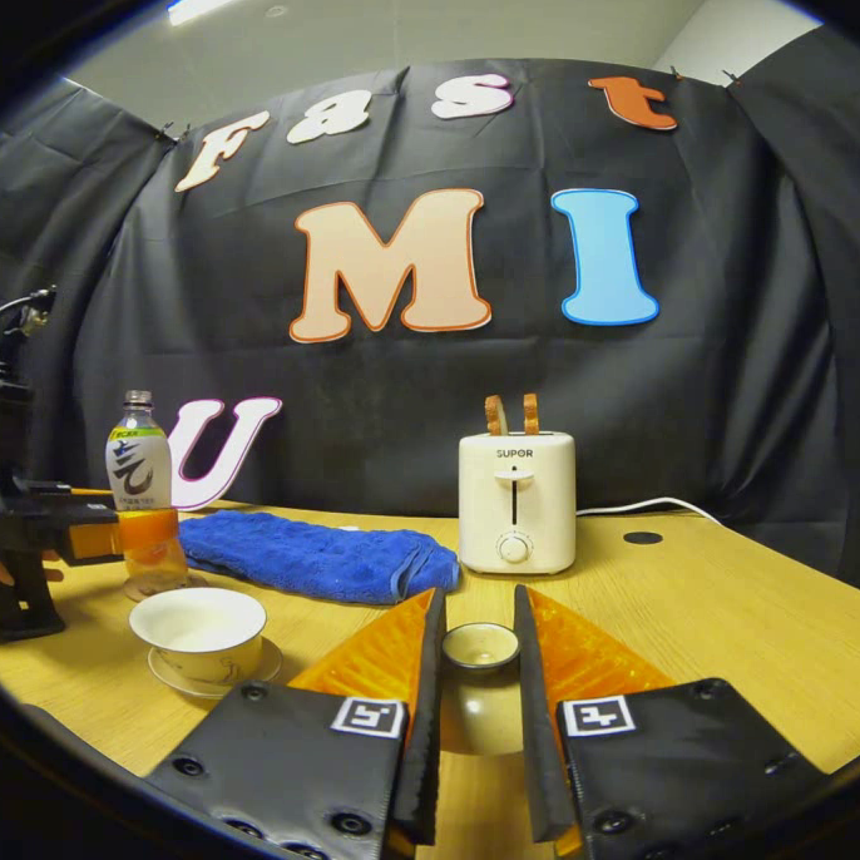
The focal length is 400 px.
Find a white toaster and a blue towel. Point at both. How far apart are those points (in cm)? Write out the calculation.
White toaster: at (514, 466), depth ≈ 40.6 cm
Blue towel: at (352, 567), depth ≈ 37.2 cm
Gap in the image plane ≈ 20.4 cm
Depth gap = 40.6 - 37.2 = 3.4 cm
Total distance = √(gap in the image plane² + depth gap²) = √(20.4² + 3.4²) = 20.7 cm
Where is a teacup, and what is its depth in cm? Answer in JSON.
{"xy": [202, 623], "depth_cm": 18.0}
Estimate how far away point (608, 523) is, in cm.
61.7
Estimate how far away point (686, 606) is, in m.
0.30
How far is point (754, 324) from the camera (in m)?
0.56
